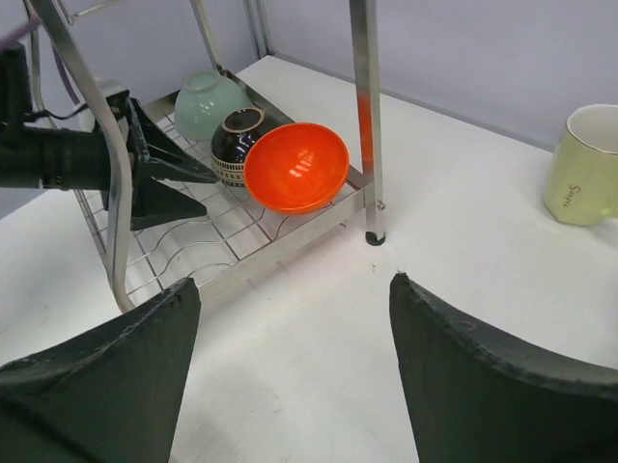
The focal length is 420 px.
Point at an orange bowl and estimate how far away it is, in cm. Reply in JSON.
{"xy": [294, 169], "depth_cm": 45.5}
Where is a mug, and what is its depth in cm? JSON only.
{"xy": [613, 137], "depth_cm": 41.9}
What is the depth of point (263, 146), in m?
0.449
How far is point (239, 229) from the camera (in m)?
0.539
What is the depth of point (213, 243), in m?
0.528
